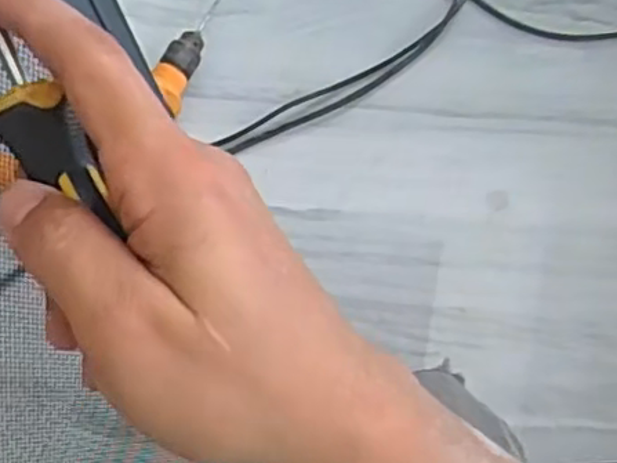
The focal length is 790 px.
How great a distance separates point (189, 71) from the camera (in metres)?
0.946

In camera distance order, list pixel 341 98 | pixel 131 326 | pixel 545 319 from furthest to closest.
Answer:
pixel 341 98 → pixel 545 319 → pixel 131 326

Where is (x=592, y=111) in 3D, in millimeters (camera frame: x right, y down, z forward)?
(342, -144, 954)

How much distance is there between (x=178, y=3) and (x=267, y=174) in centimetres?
26.7

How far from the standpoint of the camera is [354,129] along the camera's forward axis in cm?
92.1

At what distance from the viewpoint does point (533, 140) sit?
91.9cm

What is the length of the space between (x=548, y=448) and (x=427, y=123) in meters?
0.376

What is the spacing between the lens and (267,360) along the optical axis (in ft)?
0.656

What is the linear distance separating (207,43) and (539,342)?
0.522m

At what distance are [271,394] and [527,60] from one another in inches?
34.36

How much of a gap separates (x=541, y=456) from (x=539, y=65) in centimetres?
47.5

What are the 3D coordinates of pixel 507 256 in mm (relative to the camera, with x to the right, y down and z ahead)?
(218, 27, 870)

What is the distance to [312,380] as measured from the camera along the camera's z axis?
0.675 feet

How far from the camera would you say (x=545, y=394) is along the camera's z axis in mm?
812

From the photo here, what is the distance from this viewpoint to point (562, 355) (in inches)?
32.62

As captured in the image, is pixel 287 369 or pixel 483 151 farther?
pixel 483 151

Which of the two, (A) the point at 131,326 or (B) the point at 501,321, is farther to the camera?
(B) the point at 501,321

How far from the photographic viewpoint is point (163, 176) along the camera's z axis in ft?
0.662

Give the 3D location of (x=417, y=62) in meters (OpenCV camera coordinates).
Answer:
(0.133, -0.205, 0.968)

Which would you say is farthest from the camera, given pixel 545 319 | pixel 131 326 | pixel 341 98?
pixel 341 98

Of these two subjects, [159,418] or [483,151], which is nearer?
[159,418]

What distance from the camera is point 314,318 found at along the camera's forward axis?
0.217 meters

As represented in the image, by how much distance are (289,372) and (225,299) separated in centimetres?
2.5
